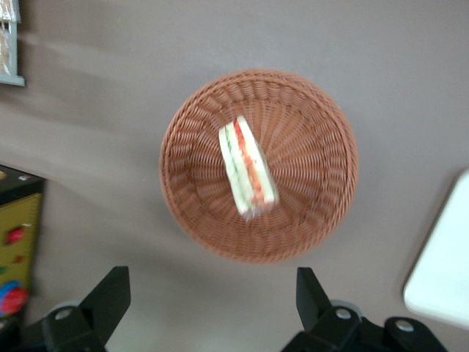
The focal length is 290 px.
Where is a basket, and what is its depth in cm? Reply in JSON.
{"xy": [316, 131], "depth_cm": 44.3}
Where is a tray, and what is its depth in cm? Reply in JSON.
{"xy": [443, 264], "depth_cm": 49.3}
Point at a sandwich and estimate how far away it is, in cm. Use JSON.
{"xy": [247, 168], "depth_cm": 38.0}
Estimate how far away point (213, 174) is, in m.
0.471
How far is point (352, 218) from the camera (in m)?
0.487
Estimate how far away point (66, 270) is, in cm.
54.4
